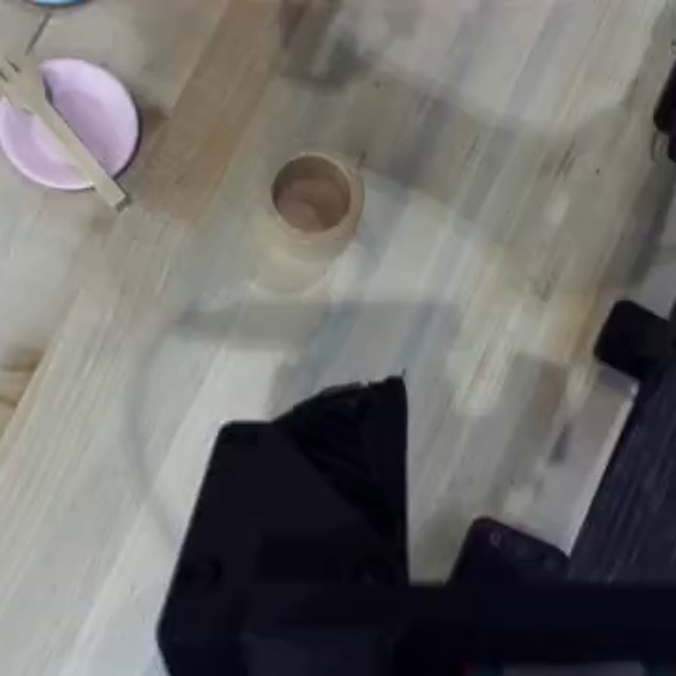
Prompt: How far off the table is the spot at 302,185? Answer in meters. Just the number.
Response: 0.028

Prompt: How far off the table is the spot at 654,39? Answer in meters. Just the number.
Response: 0.000

